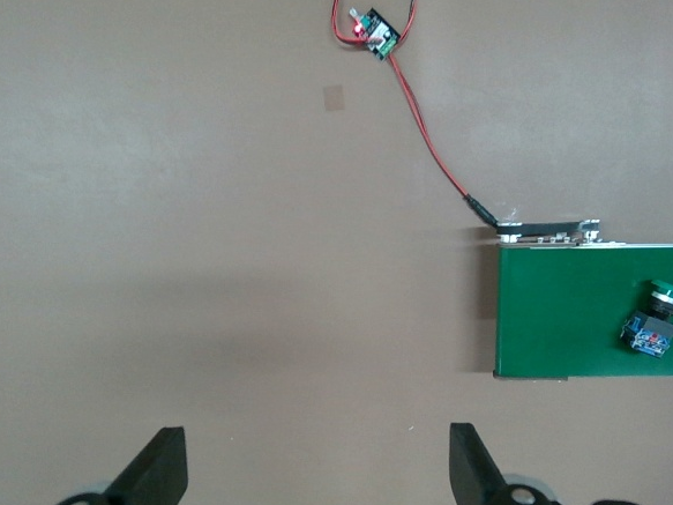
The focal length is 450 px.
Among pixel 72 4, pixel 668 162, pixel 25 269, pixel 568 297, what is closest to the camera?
pixel 568 297

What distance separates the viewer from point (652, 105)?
0.516 meters

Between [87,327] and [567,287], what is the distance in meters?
0.612

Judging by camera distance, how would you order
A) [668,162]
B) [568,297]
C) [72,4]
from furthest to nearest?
1. [72,4]
2. [668,162]
3. [568,297]

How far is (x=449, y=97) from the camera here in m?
0.534

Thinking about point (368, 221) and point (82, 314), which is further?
point (82, 314)

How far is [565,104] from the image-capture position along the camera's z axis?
52.4 centimetres

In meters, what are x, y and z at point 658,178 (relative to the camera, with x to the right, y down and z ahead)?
(0.387, -0.089, 0.525)

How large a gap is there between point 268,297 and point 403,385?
213 mm

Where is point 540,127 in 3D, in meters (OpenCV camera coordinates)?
(0.244, -0.149, 0.530)

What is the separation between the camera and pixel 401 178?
0.552 m

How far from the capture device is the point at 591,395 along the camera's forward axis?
56.6 centimetres

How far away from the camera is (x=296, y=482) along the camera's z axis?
0.618 metres

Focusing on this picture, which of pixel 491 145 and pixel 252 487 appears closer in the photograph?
pixel 491 145

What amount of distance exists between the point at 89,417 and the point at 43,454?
9.5 centimetres

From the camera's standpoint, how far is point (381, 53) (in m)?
0.528

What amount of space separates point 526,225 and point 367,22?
0.296 m

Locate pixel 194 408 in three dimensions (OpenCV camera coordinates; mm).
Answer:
(-196, 215, 615)

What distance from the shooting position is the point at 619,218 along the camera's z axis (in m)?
0.535

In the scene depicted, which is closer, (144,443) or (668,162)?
(668,162)

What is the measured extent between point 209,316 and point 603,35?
588 millimetres

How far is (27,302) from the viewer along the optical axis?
613 mm

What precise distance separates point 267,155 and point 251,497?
47.5 centimetres
